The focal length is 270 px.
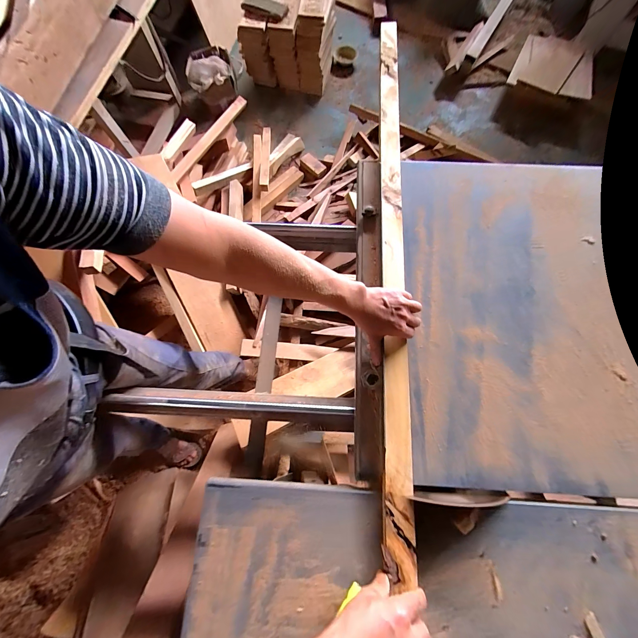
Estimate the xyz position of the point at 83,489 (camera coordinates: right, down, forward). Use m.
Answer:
(-0.905, 0.655, 1.047)

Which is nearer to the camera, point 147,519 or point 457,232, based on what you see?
point 457,232

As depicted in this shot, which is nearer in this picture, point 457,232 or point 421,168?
point 457,232

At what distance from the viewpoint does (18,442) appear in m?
0.262

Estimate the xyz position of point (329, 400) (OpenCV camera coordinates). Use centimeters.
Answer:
(2.2, 17.3, 57.8)

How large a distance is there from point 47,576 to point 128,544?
339mm

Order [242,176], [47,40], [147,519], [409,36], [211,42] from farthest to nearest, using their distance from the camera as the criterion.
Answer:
[409,36] > [211,42] > [242,176] > [147,519] > [47,40]

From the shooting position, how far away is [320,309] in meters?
1.197

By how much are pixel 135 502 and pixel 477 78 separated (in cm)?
298.2

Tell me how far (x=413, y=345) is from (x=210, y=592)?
0.525 meters

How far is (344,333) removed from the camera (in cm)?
111.0

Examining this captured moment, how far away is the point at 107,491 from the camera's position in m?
1.016

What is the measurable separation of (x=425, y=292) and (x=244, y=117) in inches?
68.79

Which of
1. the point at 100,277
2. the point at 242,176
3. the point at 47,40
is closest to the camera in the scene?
the point at 47,40

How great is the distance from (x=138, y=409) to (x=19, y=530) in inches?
40.58

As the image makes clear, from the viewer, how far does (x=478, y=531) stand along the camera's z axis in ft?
1.445

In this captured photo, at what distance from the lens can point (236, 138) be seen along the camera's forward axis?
4.918ft

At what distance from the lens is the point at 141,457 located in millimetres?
1059

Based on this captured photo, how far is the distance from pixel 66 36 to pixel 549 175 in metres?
1.149

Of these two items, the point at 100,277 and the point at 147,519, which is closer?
the point at 147,519

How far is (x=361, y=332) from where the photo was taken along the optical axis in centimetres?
53.9

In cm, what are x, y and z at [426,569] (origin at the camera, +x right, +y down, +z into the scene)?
(16.8, 39.0, 42.4)

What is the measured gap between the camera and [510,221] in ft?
2.008
